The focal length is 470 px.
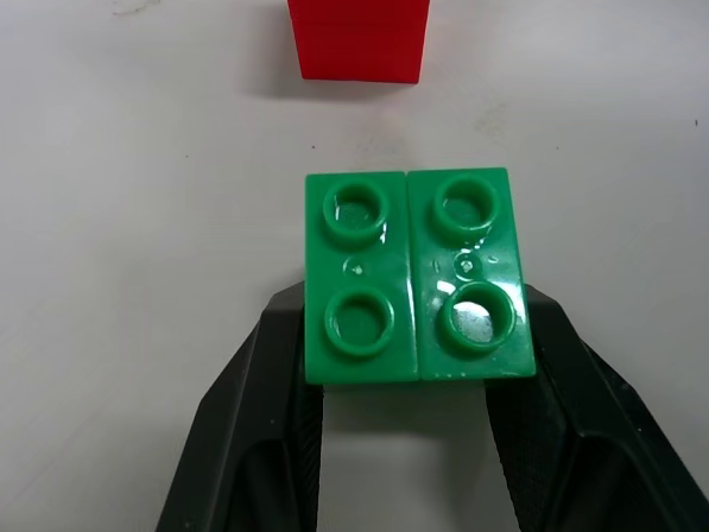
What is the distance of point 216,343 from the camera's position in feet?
0.32

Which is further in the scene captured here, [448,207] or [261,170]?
[261,170]

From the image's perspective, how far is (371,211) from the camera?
7.8cm

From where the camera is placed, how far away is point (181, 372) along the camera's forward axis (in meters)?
0.10

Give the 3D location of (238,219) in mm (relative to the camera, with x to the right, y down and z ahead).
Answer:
(-27, -11, 108)

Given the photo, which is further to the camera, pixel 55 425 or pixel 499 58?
pixel 499 58

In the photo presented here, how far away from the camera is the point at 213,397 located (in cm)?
7.0

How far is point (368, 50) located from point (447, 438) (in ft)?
0.29

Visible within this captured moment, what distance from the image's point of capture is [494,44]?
124 mm

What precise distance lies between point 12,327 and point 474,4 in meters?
0.14

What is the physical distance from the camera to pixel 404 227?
0.08m

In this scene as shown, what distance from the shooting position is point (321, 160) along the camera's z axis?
0.11 m

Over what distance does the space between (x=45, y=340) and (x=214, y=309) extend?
0.04 meters

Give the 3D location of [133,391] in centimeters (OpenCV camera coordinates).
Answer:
(-4.5, 2.6, 9.6)

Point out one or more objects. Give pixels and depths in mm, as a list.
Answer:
- green cube (416, 276): 74 mm
- red cube (359, 31): 104 mm

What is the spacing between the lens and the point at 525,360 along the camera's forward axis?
69mm

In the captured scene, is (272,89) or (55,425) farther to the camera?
(272,89)
